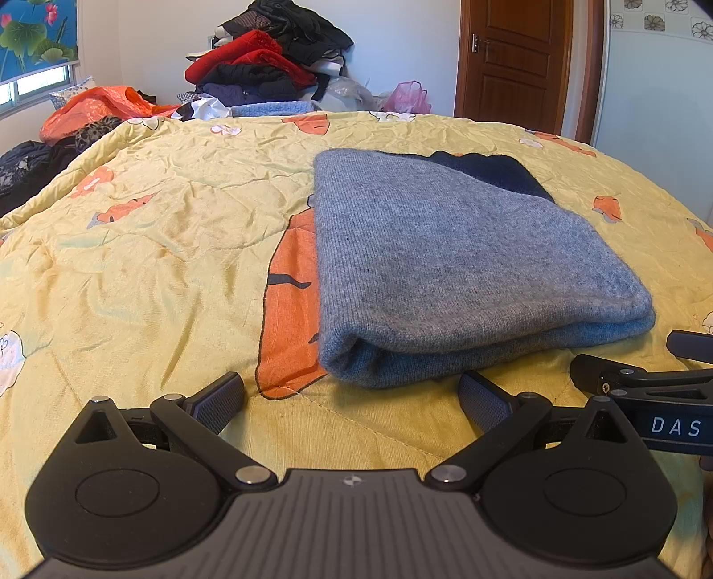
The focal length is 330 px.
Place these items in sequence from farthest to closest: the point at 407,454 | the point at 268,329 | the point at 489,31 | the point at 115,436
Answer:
the point at 489,31 > the point at 268,329 > the point at 407,454 > the point at 115,436

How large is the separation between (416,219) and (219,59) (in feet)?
5.910

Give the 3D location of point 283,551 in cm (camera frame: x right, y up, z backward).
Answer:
(-1.0, -3.8, -3.8)

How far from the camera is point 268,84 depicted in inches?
53.93

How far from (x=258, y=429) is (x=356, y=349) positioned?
0.055 metres

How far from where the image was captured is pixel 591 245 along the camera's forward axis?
180 mm

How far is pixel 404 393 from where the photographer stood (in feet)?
0.476

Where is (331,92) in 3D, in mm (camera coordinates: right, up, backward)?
(-101, 1145, -1627)

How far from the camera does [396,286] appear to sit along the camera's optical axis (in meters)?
0.156

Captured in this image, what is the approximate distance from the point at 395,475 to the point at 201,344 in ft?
0.451

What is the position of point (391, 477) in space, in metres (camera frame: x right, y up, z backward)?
(0.008, -0.037, -0.060)

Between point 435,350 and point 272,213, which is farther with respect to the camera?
point 272,213

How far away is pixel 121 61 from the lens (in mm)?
1736

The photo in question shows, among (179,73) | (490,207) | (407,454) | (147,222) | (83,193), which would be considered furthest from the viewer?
(179,73)

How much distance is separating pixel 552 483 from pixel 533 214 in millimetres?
213

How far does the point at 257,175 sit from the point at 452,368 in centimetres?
31.5

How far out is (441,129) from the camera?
1.754 ft

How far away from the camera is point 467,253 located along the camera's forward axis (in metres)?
0.184

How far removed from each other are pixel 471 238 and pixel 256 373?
0.469ft

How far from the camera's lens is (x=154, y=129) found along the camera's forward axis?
0.575m

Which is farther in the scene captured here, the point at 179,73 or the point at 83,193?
the point at 179,73

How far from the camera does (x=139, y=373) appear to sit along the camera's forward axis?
146 mm

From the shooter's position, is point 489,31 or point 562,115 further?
point 562,115
